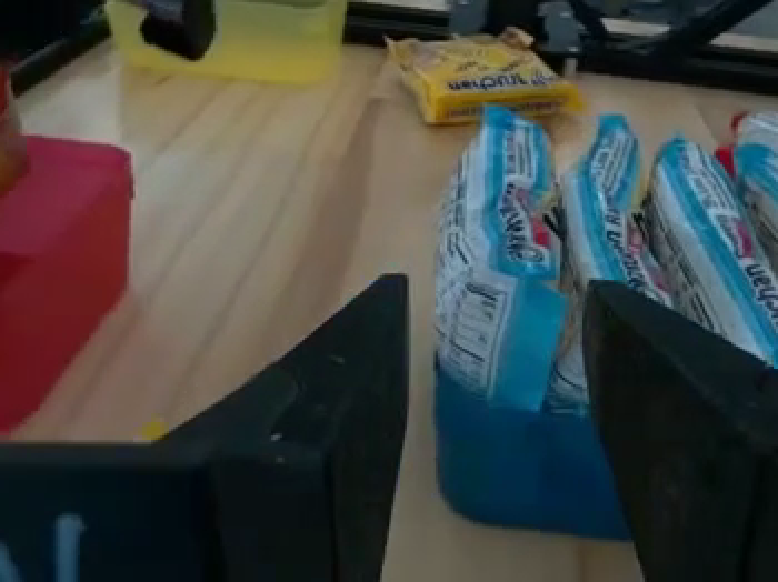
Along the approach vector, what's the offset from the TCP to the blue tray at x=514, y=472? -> 9.1 centimeters.
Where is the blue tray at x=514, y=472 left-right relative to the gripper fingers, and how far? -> 1.3 centimeters right or so.
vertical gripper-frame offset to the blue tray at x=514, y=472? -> That's 11.0 centimeters down, gripper frame.
